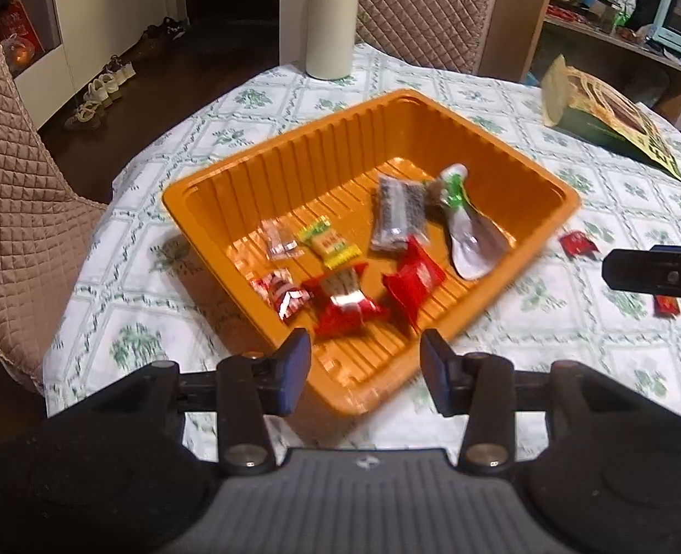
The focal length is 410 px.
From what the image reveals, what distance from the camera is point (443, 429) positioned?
0.820ft

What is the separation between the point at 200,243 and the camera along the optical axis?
253 mm

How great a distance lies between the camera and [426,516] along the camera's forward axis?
0.164 feet

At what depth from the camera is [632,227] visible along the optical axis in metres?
0.380

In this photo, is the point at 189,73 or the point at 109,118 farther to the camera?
the point at 189,73

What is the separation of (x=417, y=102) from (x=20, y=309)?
788 millimetres

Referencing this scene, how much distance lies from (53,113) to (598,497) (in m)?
2.312

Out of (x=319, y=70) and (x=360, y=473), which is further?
(x=319, y=70)

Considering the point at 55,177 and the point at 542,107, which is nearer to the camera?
the point at 542,107

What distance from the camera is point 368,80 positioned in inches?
20.79

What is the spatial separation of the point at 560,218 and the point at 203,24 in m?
3.158

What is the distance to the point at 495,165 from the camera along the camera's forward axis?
0.345 meters

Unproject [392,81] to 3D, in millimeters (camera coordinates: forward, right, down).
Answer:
(527, 71, -272)

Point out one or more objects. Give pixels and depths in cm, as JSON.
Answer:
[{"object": "silver-green pouch", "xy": [469, 241], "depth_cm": 33.2}, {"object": "grey bar", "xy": [399, 214], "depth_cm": 33.2}, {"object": "yellow candy", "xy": [330, 241], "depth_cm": 32.4}, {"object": "orange plastic tray", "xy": [488, 166], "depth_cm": 35.1}, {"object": "white thermos", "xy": [330, 15], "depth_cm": 45.3}]

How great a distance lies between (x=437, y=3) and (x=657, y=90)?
78.7 centimetres

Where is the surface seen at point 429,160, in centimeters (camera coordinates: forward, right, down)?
(39.5, 8.9, -11.7)

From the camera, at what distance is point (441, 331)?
0.220 m

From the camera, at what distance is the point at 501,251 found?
0.315 meters
